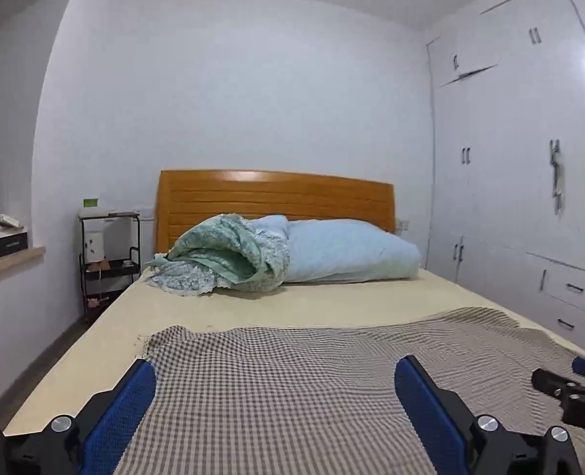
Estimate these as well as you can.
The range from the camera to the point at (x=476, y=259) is 1.87 meters.
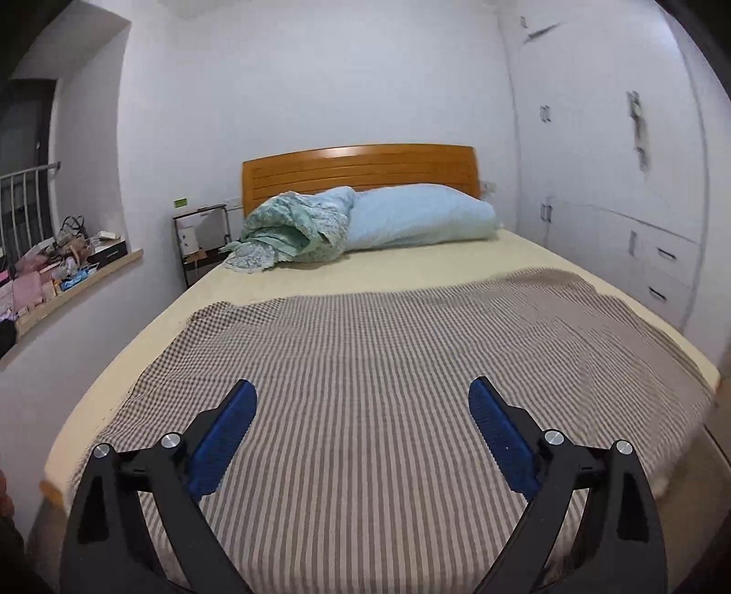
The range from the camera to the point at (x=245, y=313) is 0.73 meters.
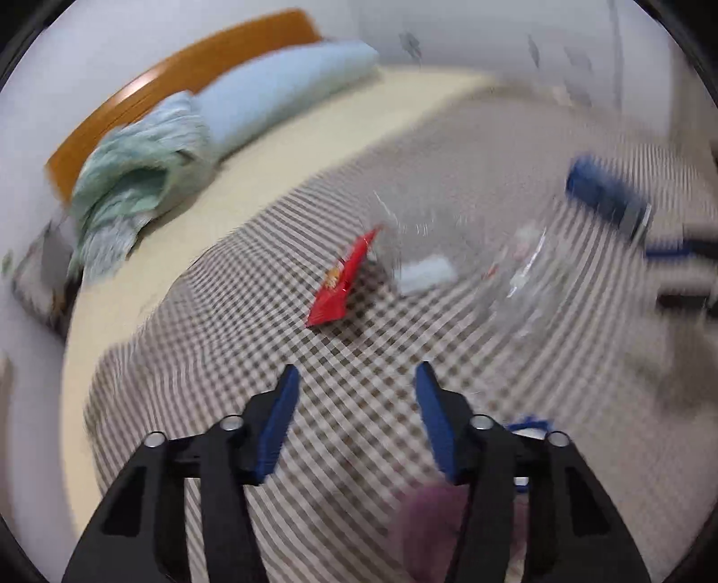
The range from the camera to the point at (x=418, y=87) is 0.67 meters.
